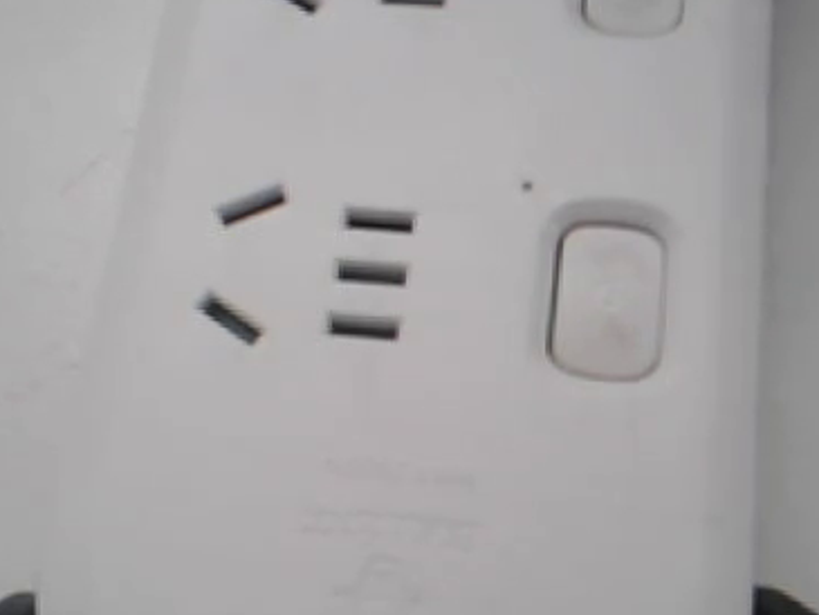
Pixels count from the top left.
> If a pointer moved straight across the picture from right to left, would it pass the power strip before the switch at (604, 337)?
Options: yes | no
no
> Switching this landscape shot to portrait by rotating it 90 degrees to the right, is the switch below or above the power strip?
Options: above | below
below
